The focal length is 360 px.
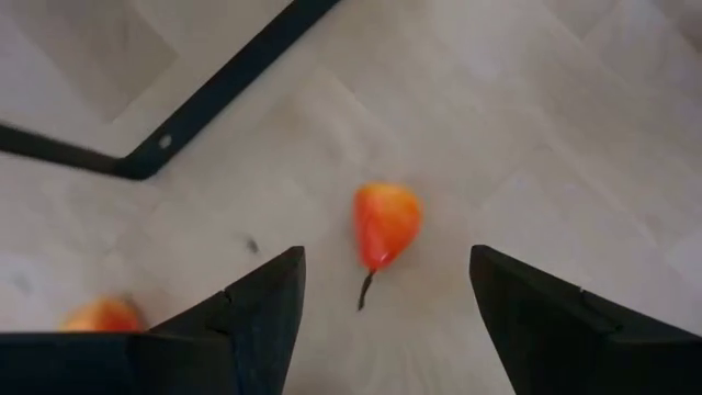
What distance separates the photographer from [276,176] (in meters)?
0.169

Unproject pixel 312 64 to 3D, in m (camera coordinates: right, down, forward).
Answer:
(-0.020, -0.066, 0.172)

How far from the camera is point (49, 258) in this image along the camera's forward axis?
0.171 metres

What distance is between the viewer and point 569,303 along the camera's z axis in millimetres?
67

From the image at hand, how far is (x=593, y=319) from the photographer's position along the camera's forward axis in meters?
0.061

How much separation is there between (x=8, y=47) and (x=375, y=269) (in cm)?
21.8

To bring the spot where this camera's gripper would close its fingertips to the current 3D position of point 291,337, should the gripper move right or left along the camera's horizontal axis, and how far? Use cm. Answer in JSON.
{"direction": "left", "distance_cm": 2.6}

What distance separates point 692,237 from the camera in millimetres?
157

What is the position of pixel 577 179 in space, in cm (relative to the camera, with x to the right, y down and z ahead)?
(10.4, -1.0, 16.1)

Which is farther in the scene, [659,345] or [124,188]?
[124,188]

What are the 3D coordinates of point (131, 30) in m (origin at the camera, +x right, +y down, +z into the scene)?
(-0.113, -0.087, 0.178)

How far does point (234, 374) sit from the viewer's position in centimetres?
5.8

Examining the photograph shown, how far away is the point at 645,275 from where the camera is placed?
0.157 m

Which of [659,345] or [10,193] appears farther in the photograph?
[10,193]

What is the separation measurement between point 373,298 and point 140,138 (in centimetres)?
13.8

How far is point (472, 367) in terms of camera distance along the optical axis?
158 mm

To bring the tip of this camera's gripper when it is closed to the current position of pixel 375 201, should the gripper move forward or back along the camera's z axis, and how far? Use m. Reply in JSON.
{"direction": "forward", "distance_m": 0.038}

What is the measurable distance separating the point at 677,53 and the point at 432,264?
151 millimetres

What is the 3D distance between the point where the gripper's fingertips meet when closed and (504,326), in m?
0.037

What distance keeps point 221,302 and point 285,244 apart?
0.098 metres

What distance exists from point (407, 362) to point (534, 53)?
0.157m

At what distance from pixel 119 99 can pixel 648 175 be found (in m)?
0.257

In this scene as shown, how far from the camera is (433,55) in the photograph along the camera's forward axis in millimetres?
170

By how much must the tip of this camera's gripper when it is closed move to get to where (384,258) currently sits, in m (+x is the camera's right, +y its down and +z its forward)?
(0.003, 0.006, 0.038)

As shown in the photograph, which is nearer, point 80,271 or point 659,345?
point 659,345
